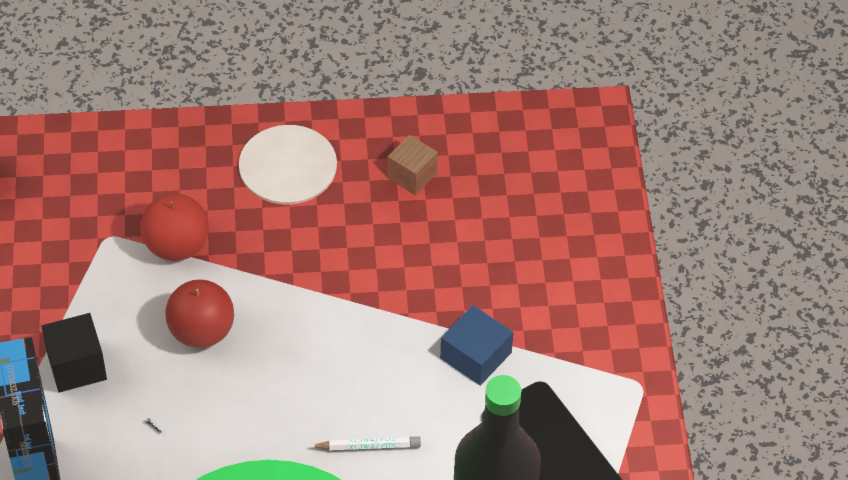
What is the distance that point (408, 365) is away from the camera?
7.655 ft

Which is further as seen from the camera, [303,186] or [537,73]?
[537,73]

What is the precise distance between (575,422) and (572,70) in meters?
1.564

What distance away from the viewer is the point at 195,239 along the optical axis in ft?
7.766

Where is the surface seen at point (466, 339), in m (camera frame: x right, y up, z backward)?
(0.042, -0.098, -2.307)

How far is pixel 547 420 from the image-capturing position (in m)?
2.288

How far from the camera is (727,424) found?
3.391m

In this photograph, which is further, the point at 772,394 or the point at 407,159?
the point at 772,394

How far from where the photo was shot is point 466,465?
2.035 meters

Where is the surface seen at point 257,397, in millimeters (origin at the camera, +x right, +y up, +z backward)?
(-165, -156, -2308)

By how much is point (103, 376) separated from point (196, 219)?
0.613 feet

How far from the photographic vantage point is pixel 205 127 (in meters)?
2.508

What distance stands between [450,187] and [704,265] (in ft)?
3.826

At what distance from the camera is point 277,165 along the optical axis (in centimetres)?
247.4

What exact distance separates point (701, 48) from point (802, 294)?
501mm

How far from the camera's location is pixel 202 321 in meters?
2.295

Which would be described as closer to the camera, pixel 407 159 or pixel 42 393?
pixel 42 393

